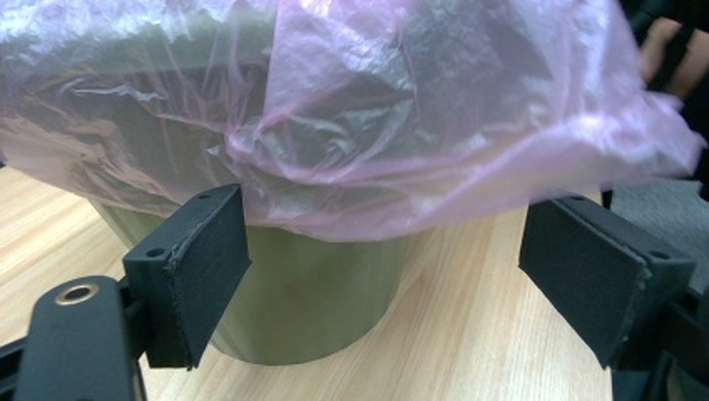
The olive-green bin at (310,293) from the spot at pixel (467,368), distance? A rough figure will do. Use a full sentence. The 3D distance between the olive-green bin at (310,293) and the spot at pixel (467,368) comes to 4 inches.
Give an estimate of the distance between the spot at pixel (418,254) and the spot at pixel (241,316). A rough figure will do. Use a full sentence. The straight-line distance between the spot at pixel (418,254) and the spot at pixel (241,316) is 6 inches.
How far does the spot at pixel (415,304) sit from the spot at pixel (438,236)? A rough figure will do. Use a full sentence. The distance from the spot at pixel (438,236) to the spot at pixel (415,304) is 3 inches.
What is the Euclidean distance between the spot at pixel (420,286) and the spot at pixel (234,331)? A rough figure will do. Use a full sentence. The vector from the spot at pixel (420,286) to the spot at pixel (234,331) has a length of 5 inches.
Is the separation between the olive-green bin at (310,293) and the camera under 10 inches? Yes.
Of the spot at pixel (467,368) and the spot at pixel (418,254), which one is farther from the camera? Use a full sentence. Of the pair the spot at pixel (418,254) and the spot at pixel (467,368), the one farther out is the spot at pixel (418,254).
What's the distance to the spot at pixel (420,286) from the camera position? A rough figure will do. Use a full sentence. In camera coordinates, the spot at pixel (420,286) has a depth of 10 inches.
